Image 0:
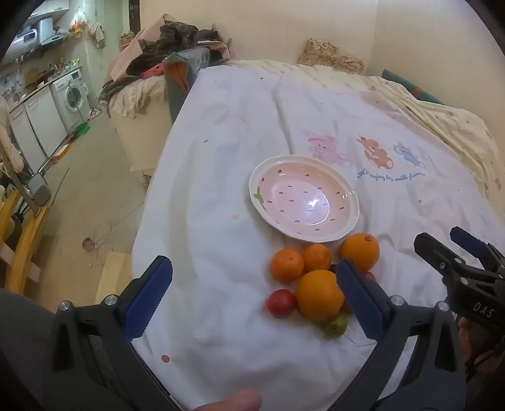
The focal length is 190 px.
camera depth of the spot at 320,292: 0.19 meters
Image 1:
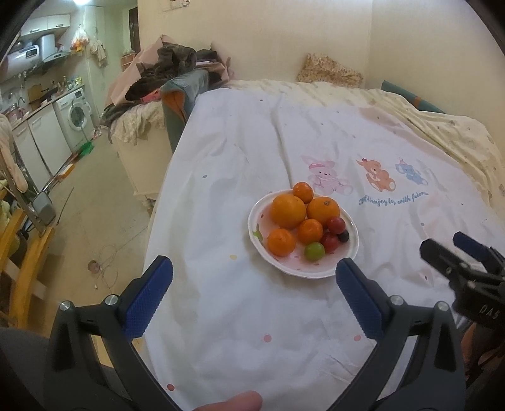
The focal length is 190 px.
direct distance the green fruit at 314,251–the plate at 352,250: 0.07 meters
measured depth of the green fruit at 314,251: 0.29 meters
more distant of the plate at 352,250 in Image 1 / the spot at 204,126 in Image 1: the spot at 204,126 in Image 1
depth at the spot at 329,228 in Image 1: 0.31 meters
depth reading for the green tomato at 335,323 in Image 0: 0.18 meters
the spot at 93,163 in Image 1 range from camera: 1.44 meters
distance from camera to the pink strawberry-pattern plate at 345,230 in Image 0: 0.27 meters
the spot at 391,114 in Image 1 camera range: 0.81 meters
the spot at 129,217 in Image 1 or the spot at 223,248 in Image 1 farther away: the spot at 129,217 in Image 1
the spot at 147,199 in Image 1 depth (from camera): 0.95 meters
